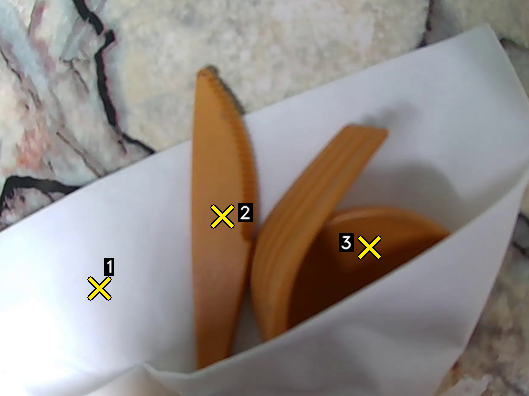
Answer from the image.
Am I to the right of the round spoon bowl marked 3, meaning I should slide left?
nope
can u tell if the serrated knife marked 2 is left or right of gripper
left
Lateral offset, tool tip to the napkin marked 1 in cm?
5.0 cm to the left
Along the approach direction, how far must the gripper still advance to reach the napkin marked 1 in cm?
about 1.0 cm
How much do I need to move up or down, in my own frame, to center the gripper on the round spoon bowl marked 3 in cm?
4.2 cm up
